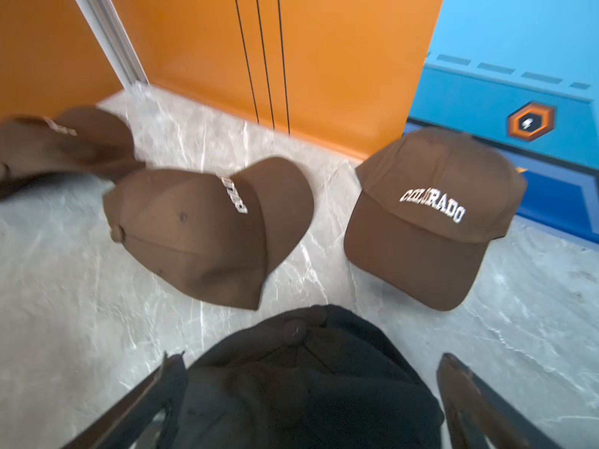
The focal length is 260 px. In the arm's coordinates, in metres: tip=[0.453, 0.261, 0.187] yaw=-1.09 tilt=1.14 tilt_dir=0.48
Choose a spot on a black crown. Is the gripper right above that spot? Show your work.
Black crown: pixel (310, 394)
Spot straight below the gripper: (312, 374)
Error right in the picture ≈ -0.001 m
Error up in the picture ≈ -0.006 m
Picture right, in the arm's axes = (cos(yaw), sin(yaw)) = (cos(-1.09), sin(-1.09)) = (0.462, -0.887)
Picture up, in the arm's axes = (-sin(yaw), cos(yaw)) = (0.887, 0.462)
Move = error right × picture right + error up × picture up = -0.001 × (0.462, -0.887) + (-0.006) × (0.887, 0.462) = (-0.006, -0.002) m
Target = tip + move = (0.453, 0.261) + (-0.006, -0.002) = (0.447, 0.259) m
Length of the move = √((-0.006)² + (-0.002)²) = 0.006 m
Lined up (within 0.02 m)? 0.006 < 0.02, so yes
